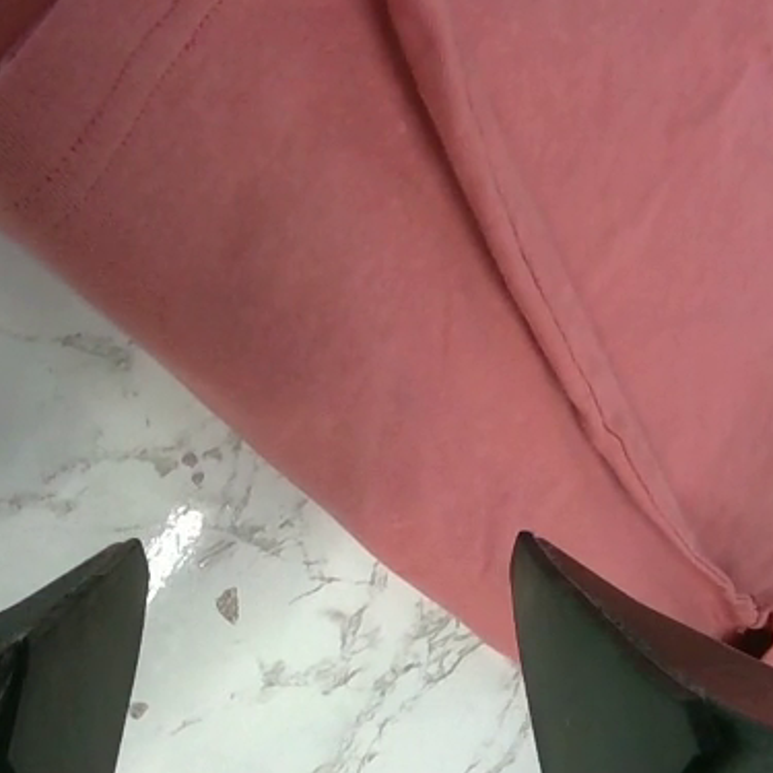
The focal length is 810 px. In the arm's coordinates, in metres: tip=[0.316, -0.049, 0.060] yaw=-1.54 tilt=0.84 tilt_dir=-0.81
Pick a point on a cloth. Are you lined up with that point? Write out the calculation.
Cloth: pixel (584, 256)
Where the gripper would land, going straight down: (183, 482)
Offset right in the image: about 0.144 m
Offset up in the image: about 0.041 m
Image right, in the arm's axes = (cos(yaw), sin(yaw)) = (cos(-1.54), sin(-1.54)) = (0.031, -1.000)
Image up, in the arm's axes = (-sin(yaw), cos(yaw)) = (1.000, 0.031)
Move = offset right * image right + offset up * image up = 0.144 * (0.031, -1.000) + 0.041 * (1.000, 0.031) = (0.045, -0.143) m
New position = tip + move = (0.316, -0.049) + (0.045, -0.143) = (0.361, -0.192) m
Distance to move = sqrt(0.045^2 + (-0.143)^2) = 0.150 m
Lined up (within 0.02 m)? 0.150 >= 0.02, so no
